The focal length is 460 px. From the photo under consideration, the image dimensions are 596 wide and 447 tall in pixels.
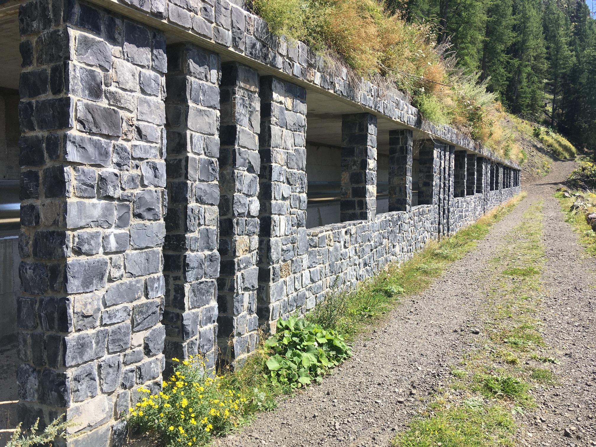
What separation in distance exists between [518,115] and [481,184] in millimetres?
39377

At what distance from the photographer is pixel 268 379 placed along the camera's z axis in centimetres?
471

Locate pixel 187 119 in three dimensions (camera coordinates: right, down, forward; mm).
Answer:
(-979, -921, 4082)

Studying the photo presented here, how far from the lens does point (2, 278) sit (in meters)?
5.61

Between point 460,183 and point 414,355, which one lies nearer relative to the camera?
point 414,355

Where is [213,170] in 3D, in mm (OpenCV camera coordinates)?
(-805, -509, 4379)

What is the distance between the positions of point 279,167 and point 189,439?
10.3 ft

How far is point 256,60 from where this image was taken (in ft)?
15.4

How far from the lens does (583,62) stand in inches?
2210

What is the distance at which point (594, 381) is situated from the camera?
4578 mm

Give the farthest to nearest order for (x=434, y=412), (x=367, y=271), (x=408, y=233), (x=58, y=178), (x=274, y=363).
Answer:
(x=408, y=233)
(x=367, y=271)
(x=274, y=363)
(x=434, y=412)
(x=58, y=178)

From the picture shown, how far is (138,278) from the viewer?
3.62 metres

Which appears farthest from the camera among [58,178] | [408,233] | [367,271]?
[408,233]

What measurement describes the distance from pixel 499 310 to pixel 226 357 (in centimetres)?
437

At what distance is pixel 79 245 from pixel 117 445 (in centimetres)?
154

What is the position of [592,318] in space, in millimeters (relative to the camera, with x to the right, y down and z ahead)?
(4137, 1340, 6457)

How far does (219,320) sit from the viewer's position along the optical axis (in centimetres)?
482

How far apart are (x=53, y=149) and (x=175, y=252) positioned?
55.5 inches

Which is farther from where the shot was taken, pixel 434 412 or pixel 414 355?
pixel 414 355

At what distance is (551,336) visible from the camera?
583 centimetres

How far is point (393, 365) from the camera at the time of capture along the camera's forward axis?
16.9 ft

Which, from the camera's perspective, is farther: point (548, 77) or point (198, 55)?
point (548, 77)

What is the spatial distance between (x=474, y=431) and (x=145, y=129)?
3.60m
